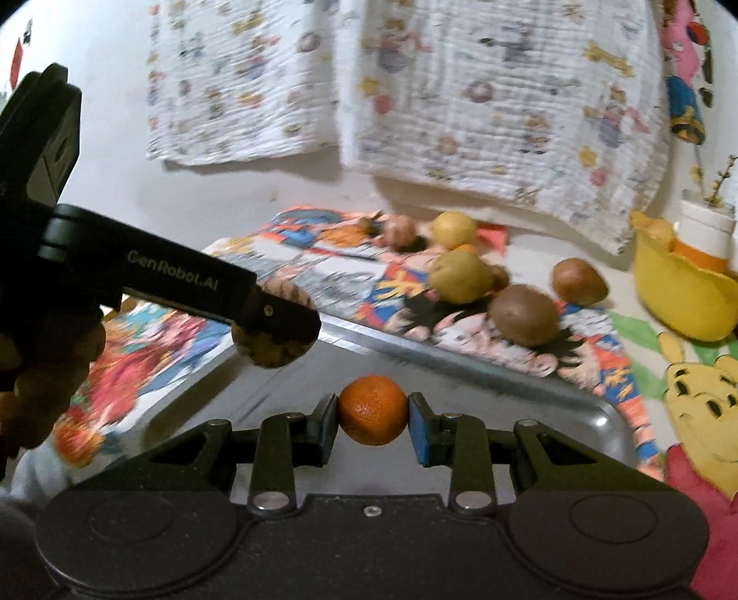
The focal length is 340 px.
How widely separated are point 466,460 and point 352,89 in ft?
1.494

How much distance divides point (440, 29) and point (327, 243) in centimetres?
34.7

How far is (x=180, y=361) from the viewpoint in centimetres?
27.0

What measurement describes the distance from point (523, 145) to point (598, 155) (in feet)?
0.344

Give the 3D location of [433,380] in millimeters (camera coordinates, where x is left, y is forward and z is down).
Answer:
(-45, 254, 46)

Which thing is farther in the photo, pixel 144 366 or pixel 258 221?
pixel 258 221

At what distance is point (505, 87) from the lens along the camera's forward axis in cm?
35.2

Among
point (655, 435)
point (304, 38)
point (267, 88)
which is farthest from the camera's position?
point (267, 88)

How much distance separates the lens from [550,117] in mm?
349

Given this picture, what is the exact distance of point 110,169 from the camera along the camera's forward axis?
2.344 feet

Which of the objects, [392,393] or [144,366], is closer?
[392,393]

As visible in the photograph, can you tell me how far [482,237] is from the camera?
0.480 meters

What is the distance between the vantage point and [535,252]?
468 mm

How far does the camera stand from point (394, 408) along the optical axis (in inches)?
5.16

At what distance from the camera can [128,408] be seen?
0.718ft

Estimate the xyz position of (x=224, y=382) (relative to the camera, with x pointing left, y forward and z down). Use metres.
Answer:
(0.113, 0.243, 0.049)

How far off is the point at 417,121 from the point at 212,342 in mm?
371

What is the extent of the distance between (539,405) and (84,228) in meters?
0.272

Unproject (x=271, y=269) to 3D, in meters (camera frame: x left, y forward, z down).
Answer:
(0.121, 0.397, -0.057)

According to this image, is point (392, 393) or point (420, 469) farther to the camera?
point (420, 469)

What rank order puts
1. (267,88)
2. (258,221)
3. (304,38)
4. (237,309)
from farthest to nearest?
(258,221)
(267,88)
(304,38)
(237,309)

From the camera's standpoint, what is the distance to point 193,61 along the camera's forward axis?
1.526ft

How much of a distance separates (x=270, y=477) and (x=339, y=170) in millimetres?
540
